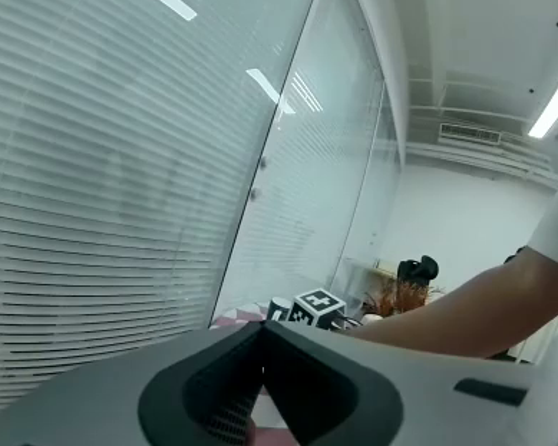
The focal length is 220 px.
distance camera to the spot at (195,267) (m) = 0.548
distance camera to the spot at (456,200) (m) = 2.974
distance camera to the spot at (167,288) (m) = 0.490
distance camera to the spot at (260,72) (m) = 0.533
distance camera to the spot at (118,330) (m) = 0.396
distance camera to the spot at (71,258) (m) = 0.292
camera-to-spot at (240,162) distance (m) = 0.575
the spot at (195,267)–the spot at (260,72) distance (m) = 0.571
